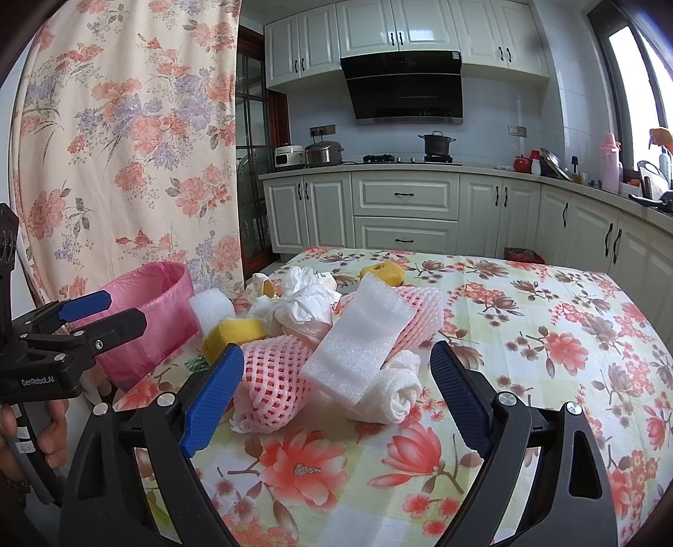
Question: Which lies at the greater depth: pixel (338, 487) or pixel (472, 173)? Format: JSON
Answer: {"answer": "pixel (472, 173)"}

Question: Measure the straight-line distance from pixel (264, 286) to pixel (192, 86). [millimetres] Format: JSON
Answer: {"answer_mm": 663}

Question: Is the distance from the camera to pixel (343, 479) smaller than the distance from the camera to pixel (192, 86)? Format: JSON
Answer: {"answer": true}

